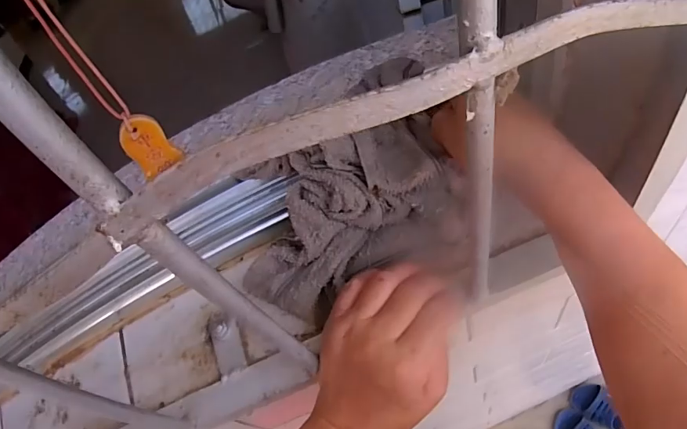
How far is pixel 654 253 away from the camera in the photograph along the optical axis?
0.21 meters

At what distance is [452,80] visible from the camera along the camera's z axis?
13.8 centimetres

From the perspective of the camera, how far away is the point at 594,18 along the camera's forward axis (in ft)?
0.43

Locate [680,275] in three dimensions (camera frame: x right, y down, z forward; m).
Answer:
(0.169, 0.026, 0.199)

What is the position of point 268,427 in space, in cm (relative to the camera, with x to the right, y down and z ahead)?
(-7.7, 18.8, 40.8)

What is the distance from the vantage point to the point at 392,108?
0.14 metres

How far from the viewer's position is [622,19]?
0.14 meters

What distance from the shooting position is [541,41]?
13.5cm

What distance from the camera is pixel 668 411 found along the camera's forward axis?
0.587 ft

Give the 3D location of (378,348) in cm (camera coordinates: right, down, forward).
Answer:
(1.9, 7.4, 26.1)

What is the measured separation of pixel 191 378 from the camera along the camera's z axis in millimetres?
347

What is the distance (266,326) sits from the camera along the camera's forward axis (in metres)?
0.24
